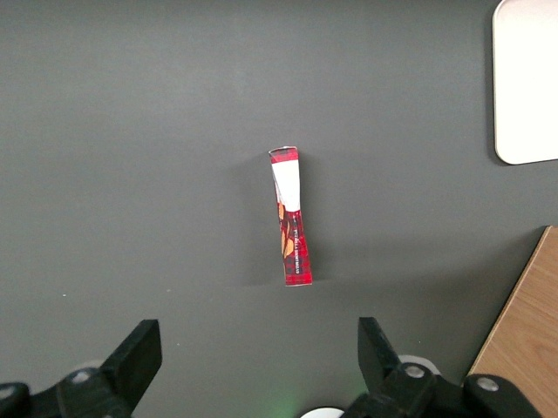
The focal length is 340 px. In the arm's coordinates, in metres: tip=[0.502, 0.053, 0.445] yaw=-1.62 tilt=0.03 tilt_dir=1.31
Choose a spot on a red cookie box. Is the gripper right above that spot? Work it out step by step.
Red cookie box: pixel (292, 218)
Where the gripper would land: (279, 211)
Gap right in the image ~ 0.018 m
Gap up in the image ~ -0.009 m
Image right, in the arm's axes = (cos(yaw), sin(yaw)) = (cos(-1.62), sin(-1.62)) = (-0.049, -0.999)
Image up, in the arm's axes = (-sin(yaw), cos(yaw)) = (0.999, -0.049)
Move = gap right * image right + gap up * image up = 0.018 * (-0.049, -0.999) + (-0.009) * (0.999, -0.049) = (-0.010, -0.018) m
New position = tip + move = (0.502, 0.053) + (-0.010, -0.018) = (0.492, 0.035) m
Length of the move = sqrt((-0.010)**2 + (-0.018)**2) = 0.021 m
Lined up (within 0.02 m)? 0.021 >= 0.02, so no
